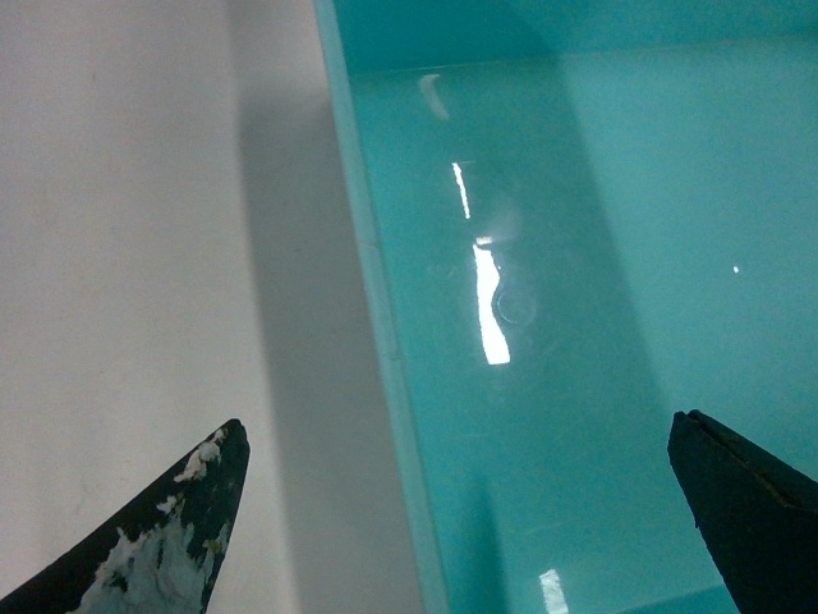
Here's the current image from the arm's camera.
**Question:** Does the ray from the fingers go within 40 millimeters of the blue bin located at (x=574, y=256)?
A) Yes
B) No
**Answer:** B)

**Question:** What is the depth gap between the gripper fingertips and the blue bin located at (x=574, y=256), along the approach direction only?
A) 73 millimeters
B) 116 millimeters
C) 46 millimeters
D) 29 millimeters
**Answer:** B)

